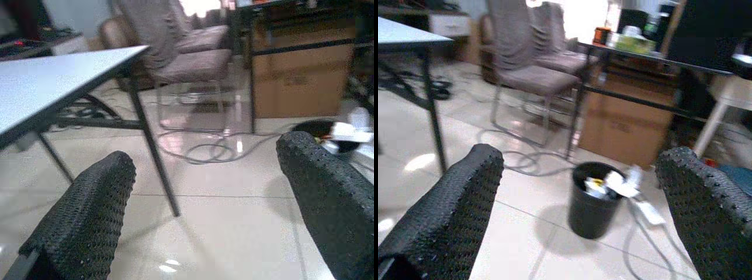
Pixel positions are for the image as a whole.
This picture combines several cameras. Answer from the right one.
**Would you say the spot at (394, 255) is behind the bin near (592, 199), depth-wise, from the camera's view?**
No.

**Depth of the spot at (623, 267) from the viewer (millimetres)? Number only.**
924

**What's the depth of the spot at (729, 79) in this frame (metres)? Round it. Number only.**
1.07

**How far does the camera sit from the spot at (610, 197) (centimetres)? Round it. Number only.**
94

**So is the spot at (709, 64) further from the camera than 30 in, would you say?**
Yes.

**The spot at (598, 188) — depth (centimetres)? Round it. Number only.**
94

